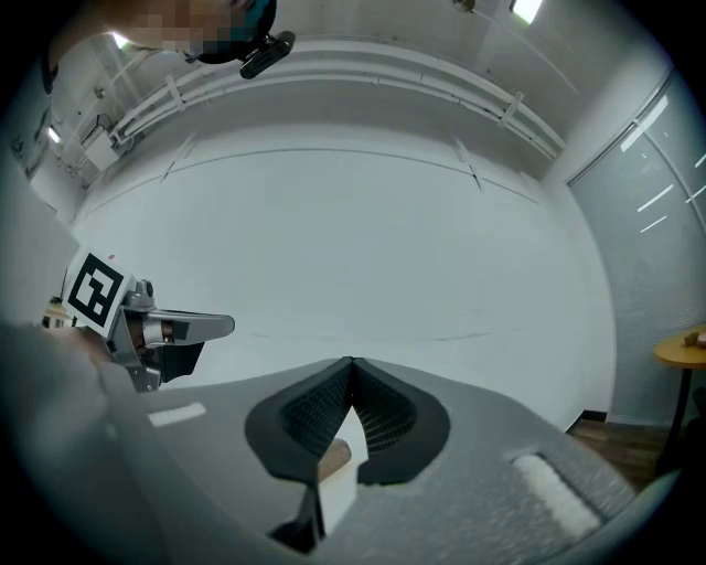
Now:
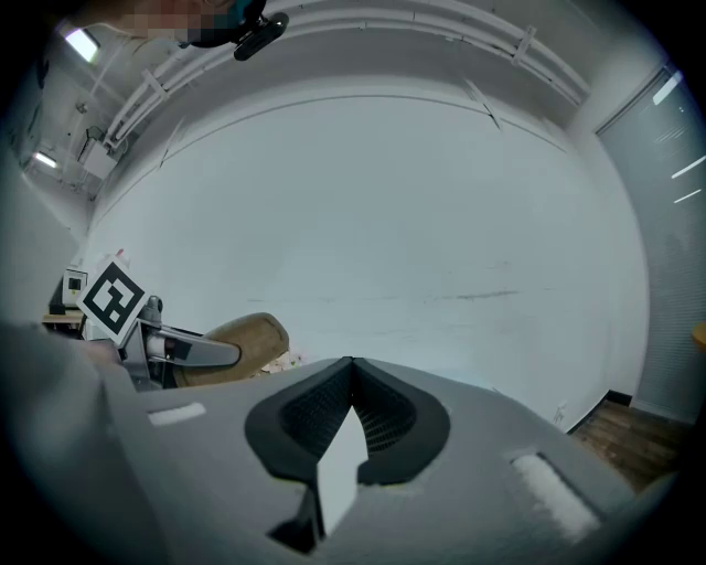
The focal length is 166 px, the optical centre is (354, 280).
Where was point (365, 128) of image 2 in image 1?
[367, 186]
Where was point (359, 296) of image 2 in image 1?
[355, 337]
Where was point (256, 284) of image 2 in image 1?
[261, 319]
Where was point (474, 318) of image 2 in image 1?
[450, 356]
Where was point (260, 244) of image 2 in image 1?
[267, 283]
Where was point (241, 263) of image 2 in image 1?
[246, 298]
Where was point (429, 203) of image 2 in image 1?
[416, 260]
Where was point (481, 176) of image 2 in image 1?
[460, 235]
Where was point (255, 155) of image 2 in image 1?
[266, 193]
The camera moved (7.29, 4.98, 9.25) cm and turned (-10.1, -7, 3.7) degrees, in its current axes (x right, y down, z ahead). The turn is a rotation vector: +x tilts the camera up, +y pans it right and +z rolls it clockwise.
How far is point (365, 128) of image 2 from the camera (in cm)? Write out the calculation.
Match in image 1: (367, 186)
Lens distortion: too large to triangulate
Depth by eye ≈ 58.3 cm
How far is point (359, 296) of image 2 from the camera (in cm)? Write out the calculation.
Match in image 1: (355, 337)
Lens distortion: small
Corrected for the turn = (355, 337) rotated by (10.1, 7, -3.7) degrees = (378, 305)
Shift in x = 378 - 359 = 19 px
Pixels from centre = 378 - 354 = 24 px
Depth = (focal length · move right - pixels from centre · move ahead) / shift = (166 · 7.29 - 24 · 9.25) / 19 = (1210.14 - 222) / 19 = 988.14 / 19 = 52.0 cm
